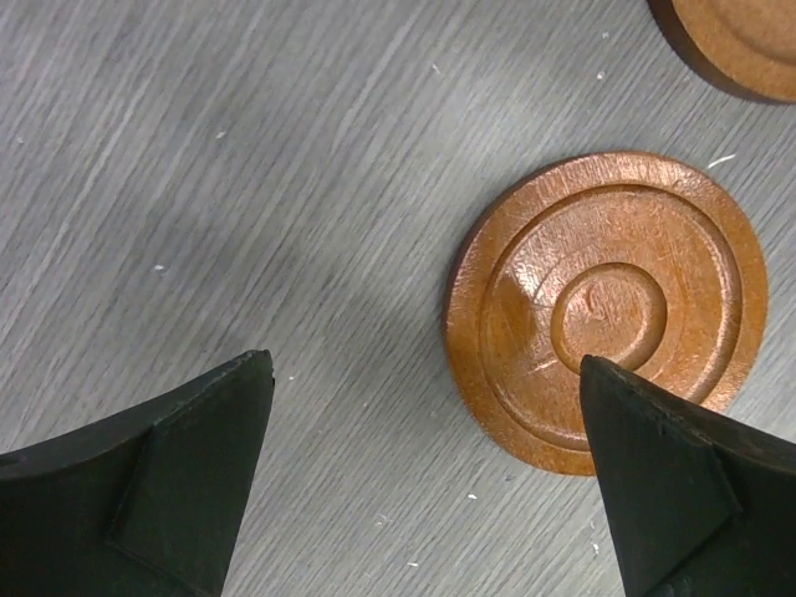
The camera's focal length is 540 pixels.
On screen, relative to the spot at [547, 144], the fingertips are lower.
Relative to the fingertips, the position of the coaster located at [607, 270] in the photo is higher.
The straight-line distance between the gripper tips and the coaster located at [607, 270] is 69mm.
